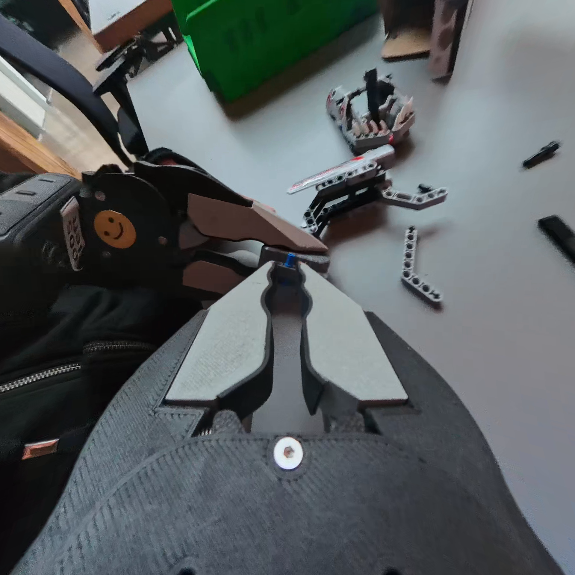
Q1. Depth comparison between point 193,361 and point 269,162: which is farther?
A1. It would be point 269,162.

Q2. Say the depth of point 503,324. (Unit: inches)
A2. About 5.9 inches.

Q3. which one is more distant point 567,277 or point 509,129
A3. The more distant is point 509,129.

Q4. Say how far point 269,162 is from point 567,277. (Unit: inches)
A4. 11.1 inches or so.

